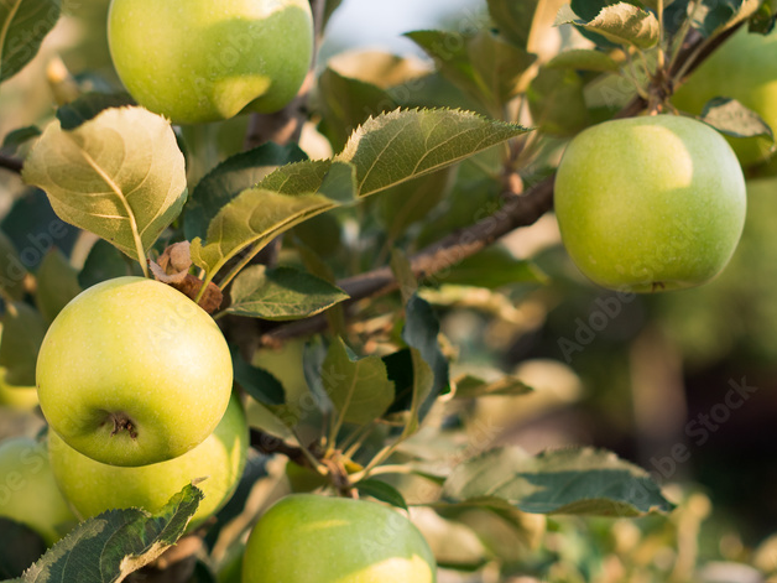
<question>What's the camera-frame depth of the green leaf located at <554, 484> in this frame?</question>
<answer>41.1 centimetres</answer>
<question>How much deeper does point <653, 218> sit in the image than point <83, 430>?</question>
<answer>5.8 centimetres</answer>
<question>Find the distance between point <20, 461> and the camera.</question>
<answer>45.8 centimetres</answer>
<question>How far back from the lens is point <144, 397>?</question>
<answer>32.2 centimetres</answer>
